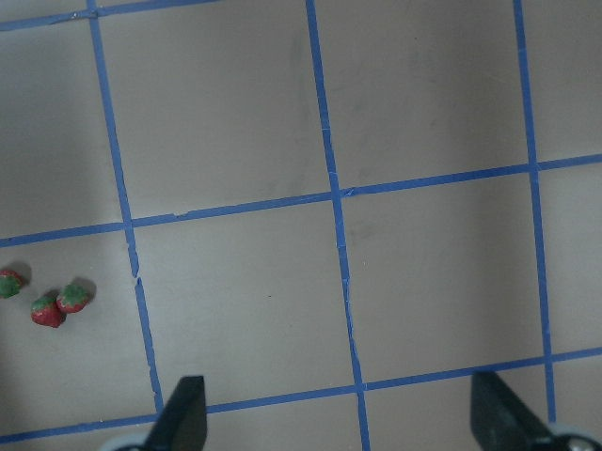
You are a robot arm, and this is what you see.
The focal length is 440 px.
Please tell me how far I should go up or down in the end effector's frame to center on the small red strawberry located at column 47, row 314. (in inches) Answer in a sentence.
The gripper's vertical error to the small red strawberry located at column 47, row 314, expressed in its own frame, is 3 in down.
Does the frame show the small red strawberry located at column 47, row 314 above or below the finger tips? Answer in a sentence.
The small red strawberry located at column 47, row 314 appears above the finger tips in the frame.
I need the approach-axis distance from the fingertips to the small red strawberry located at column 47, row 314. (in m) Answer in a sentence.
Depth-wise, along the approach, the small red strawberry located at column 47, row 314 lies in front of the fingers by 0.32 m.
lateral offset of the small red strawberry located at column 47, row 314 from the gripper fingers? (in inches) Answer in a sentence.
The horizontal offset in the image from the tool tip to the small red strawberry located at column 47, row 314 is 12 in left.
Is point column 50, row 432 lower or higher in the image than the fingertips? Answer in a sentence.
In the image, point column 50, row 432 appears lower than the fingertips.
